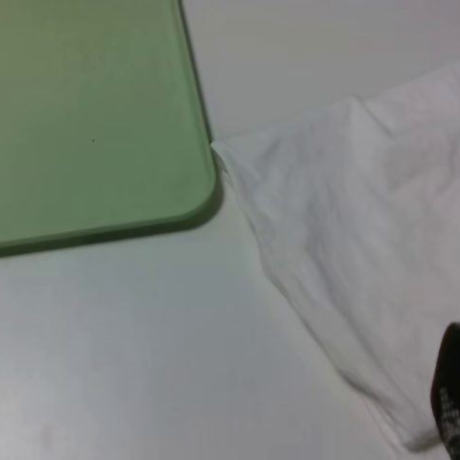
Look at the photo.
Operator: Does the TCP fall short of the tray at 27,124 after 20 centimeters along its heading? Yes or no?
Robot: yes
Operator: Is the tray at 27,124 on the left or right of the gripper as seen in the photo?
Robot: left
